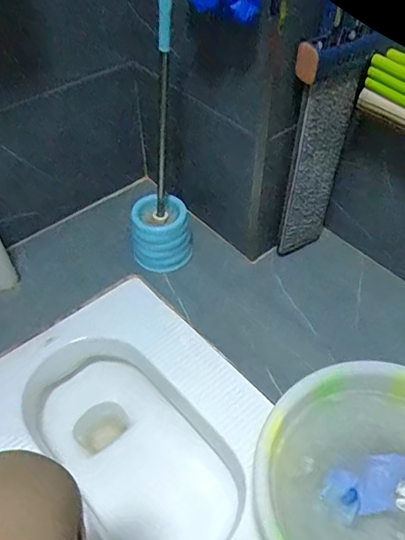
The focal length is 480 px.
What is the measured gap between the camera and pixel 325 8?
69.5 cm

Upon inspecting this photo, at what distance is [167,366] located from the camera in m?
1.00

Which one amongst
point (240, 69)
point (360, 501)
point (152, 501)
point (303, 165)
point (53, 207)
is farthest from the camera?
point (53, 207)

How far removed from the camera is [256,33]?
685mm

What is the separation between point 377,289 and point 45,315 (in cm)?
75.1

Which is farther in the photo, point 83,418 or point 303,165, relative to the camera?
point 83,418

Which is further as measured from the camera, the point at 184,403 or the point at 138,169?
the point at 138,169

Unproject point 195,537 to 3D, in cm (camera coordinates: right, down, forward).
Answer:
(-1.3, 51.3, 90.2)

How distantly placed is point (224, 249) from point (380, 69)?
46.4 cm

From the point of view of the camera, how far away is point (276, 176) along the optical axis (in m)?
0.87

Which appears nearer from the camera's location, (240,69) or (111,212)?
(240,69)

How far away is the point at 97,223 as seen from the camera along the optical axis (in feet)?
3.83

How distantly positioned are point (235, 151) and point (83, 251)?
1.504ft

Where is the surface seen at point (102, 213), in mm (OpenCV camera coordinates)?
(-240, -134, 1168)

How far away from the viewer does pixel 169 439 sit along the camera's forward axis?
98.7 centimetres

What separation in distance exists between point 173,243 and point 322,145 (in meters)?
0.36

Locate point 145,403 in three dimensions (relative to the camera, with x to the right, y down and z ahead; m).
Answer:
(-0.119, 0.277, 0.992)

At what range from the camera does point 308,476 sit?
0.67m

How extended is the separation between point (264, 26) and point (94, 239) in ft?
2.17

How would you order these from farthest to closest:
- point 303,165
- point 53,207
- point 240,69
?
1. point 53,207
2. point 303,165
3. point 240,69

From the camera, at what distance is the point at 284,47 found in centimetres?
70.6

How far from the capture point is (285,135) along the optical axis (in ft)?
2.66

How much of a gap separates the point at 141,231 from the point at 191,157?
0.17 m
